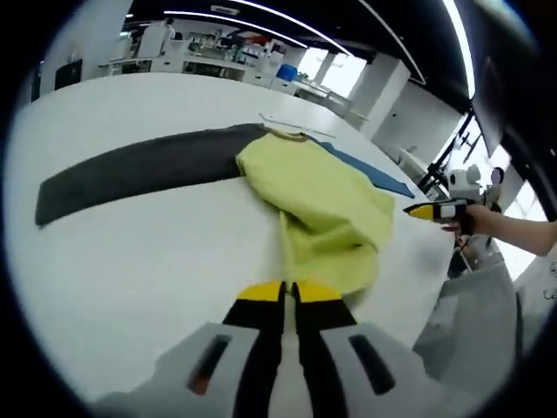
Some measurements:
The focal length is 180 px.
What is the depth value of the blue sleeve @ 370,170?
Approximately 52.4 cm
Distance from the blue sleeve @ 370,170 to the dark grey sleeve @ 138,170?
Approximately 57.4 cm
Can you estimate how far the thin pale strip @ 298,127 is from the spot at pixel 249,214?
Approximately 42.0 cm
Judging from the image, how far is the spot at pixel 404,322 from the spot at pixel 239,208?
Approximately 26.4 cm
Need depth of the thin pale strip @ 298,127 from the camera.
Approximately 53.5 cm
